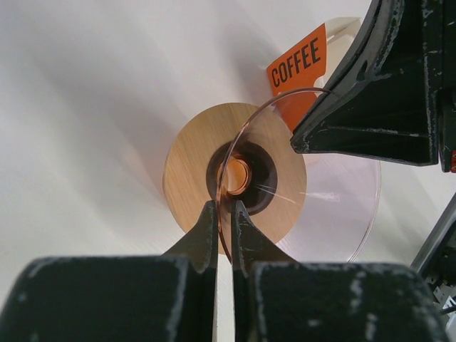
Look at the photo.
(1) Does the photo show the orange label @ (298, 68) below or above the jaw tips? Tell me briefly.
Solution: In the photo, the orange label @ (298, 68) is above the jaw tips.
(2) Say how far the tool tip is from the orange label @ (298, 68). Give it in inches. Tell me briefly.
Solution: Around 9.4 inches, I'd say.
